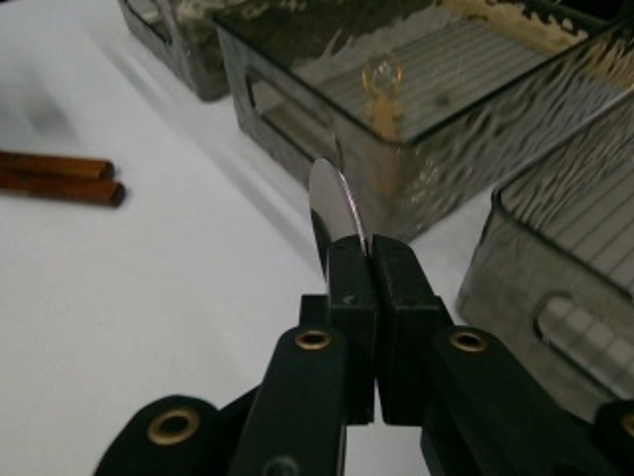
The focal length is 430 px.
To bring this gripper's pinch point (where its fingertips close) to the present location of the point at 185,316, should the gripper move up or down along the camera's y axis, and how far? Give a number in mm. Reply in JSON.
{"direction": "down", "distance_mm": 30}

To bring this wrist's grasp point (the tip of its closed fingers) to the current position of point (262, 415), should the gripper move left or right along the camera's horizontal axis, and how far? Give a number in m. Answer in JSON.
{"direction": "left", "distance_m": 0.017}

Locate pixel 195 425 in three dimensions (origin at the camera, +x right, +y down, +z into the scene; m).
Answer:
(-0.016, 0.025, 0.056)

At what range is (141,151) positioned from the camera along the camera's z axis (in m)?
0.288

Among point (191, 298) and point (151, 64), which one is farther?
point (151, 64)

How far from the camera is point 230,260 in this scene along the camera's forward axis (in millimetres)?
230

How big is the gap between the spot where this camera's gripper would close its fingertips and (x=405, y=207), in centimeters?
9.7

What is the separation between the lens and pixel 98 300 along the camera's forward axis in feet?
0.716

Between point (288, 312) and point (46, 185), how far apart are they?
0.171 meters

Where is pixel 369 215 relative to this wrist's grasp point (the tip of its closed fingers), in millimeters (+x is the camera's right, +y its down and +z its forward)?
(16, -20, 99)

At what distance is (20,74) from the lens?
1.160 feet

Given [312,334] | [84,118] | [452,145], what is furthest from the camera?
[84,118]

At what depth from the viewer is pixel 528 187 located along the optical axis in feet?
0.555

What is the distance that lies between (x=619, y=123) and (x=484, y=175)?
0.065 meters

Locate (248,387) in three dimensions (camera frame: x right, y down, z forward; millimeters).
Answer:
(-30, 65, 187)

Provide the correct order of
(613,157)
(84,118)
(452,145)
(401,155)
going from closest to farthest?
(401,155) → (452,145) → (613,157) → (84,118)

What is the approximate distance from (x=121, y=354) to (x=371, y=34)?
0.279 metres

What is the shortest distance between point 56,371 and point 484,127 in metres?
0.227

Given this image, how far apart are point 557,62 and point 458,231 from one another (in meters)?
0.094

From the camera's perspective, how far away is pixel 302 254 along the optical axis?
0.230 metres

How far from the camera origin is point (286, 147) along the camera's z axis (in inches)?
9.72

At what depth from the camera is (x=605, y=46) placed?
23.0 centimetres

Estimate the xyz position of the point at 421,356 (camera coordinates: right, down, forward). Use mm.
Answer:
(18, 21, 75)

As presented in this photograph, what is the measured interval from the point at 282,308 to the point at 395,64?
22.8 cm

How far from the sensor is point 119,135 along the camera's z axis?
0.298 metres

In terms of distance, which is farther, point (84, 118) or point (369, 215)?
point (84, 118)

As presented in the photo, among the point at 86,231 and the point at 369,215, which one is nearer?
the point at 369,215
